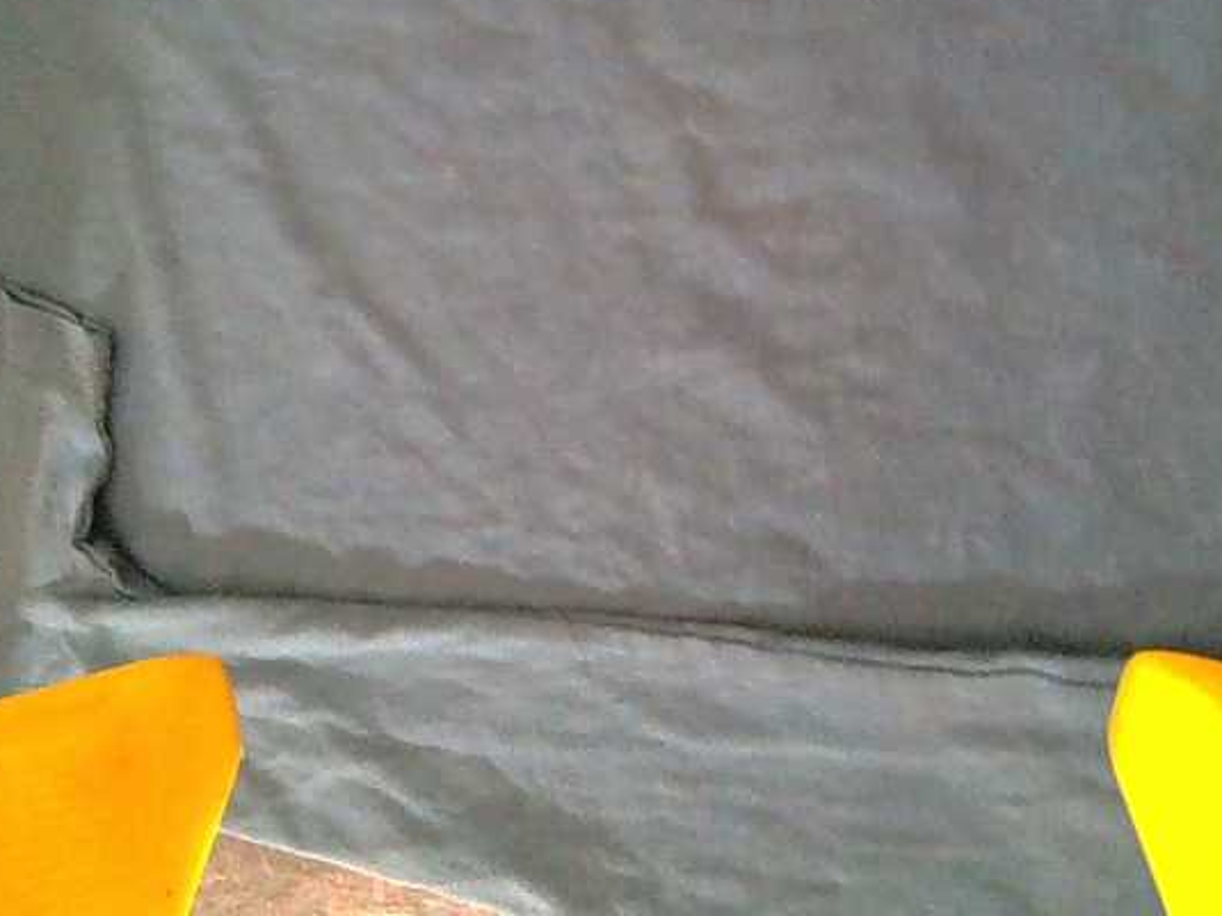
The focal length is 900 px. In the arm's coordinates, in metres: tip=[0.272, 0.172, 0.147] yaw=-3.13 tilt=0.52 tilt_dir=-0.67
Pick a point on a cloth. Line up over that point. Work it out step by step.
Cloth: at (681, 234)
Spot straight below the gripper: (895, 440)
Error right in the image ≈ -0.053 m
Error up in the image ≈ 0.049 m
Image right, in the arm's axes = (cos(yaw), sin(yaw)) = (cos(-3.13), sin(-3.13)) = (-1.000, -0.012)
Image up, in the arm's axes = (-sin(yaw), cos(yaw)) = (0.012, -1.000)
Move = error right × image right + error up × image up = -0.053 × (-1.000, -0.012) + 0.049 × (0.012, -1.000) = (0.054, -0.048) m
New position = tip + move = (0.272, 0.172) + (0.054, -0.048) = (0.326, 0.124) m
Distance to move = √(0.054² + (-0.048)²) = 0.072 m
Lined up before the move (within 0.02 m)? 0.072 ≥ 0.02, so no
